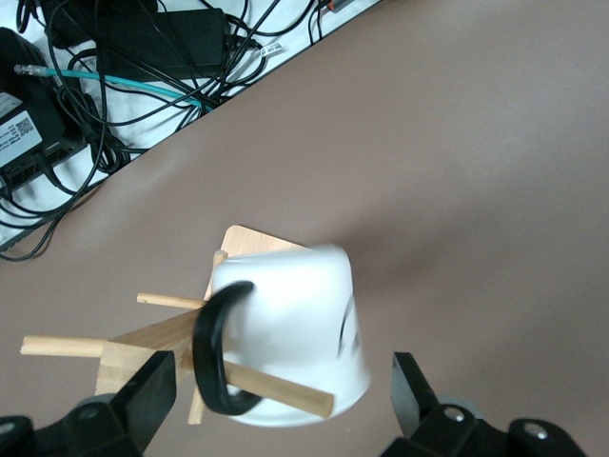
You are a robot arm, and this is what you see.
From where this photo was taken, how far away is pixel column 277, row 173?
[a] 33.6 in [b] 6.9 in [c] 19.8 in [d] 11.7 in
c
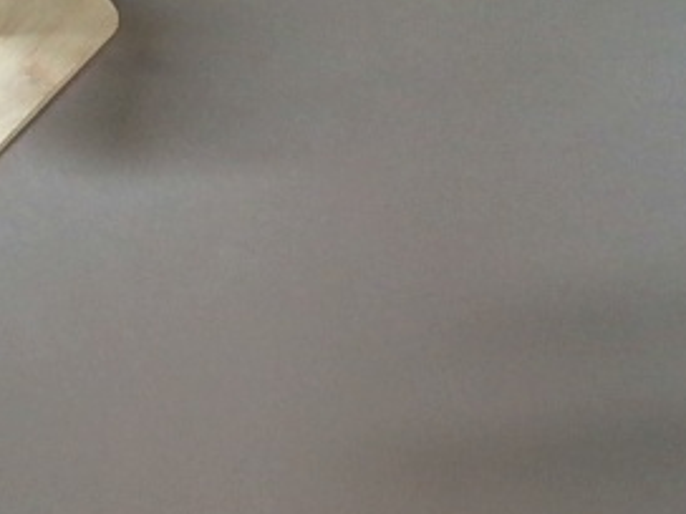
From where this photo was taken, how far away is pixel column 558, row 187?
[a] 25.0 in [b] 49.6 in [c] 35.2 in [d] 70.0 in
a
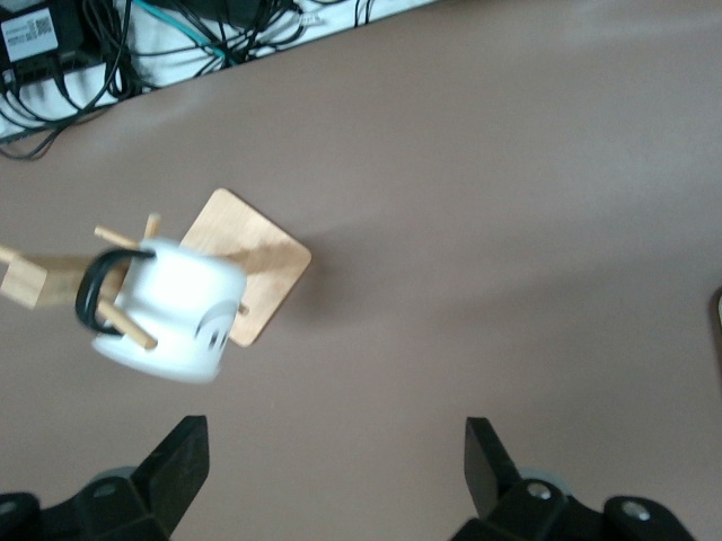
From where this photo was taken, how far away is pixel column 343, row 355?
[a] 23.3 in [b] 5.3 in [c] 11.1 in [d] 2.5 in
a
